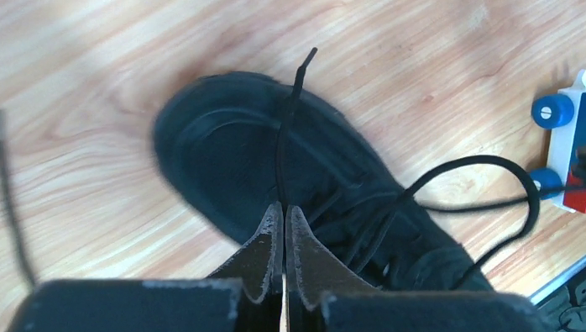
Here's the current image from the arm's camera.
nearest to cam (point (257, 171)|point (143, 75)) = point (257, 171)
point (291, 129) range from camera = 0.19 meters
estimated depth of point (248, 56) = 0.22 meters
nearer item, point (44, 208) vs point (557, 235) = point (44, 208)
